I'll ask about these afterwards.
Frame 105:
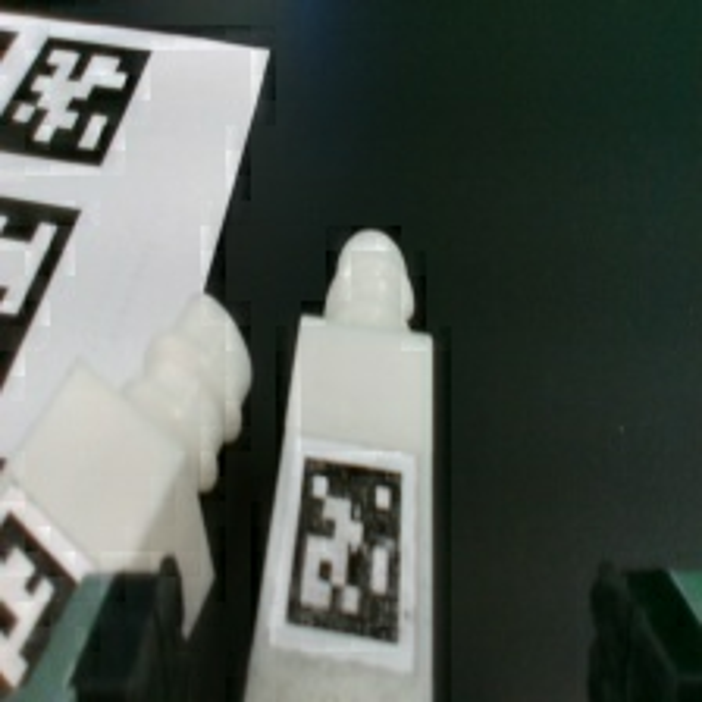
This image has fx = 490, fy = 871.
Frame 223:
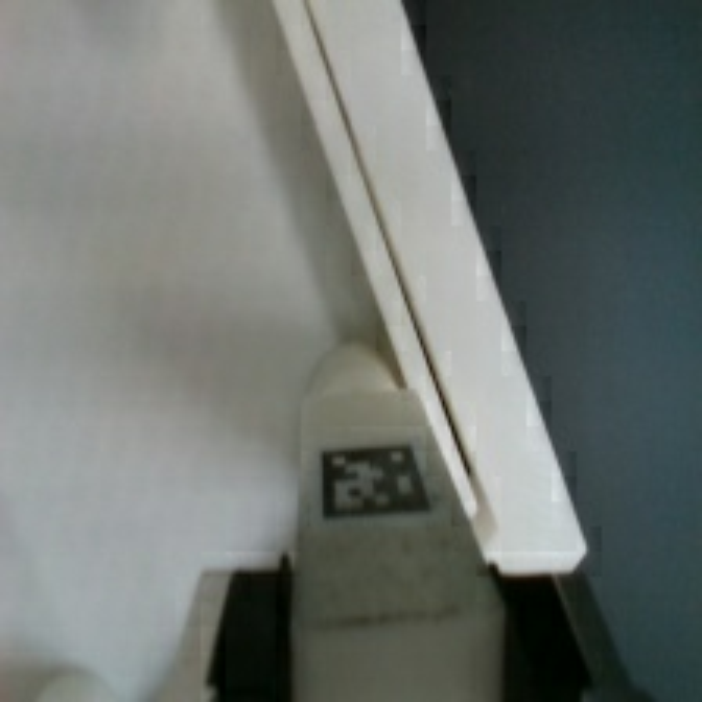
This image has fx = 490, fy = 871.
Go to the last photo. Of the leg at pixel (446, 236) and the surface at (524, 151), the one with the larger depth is the surface at (524, 151).
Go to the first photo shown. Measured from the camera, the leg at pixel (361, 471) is ten centimetres away.
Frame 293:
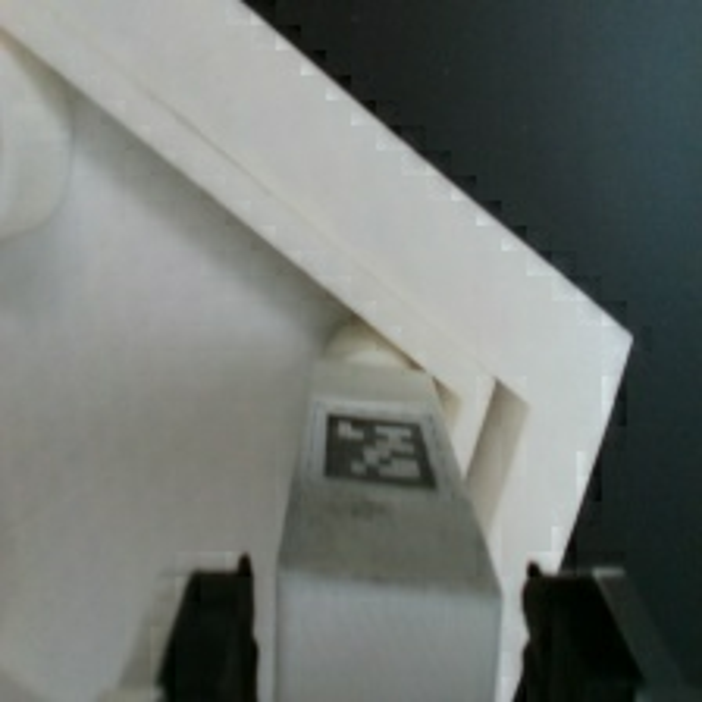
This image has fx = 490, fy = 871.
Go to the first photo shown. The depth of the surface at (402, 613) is nine centimetres.
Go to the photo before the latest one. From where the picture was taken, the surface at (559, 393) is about seventeen centimetres away.
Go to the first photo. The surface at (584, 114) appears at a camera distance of twenty-one centimetres.
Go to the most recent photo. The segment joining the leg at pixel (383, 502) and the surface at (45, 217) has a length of thirteen centimetres.
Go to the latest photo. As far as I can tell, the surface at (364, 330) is fourteen centimetres from the camera.
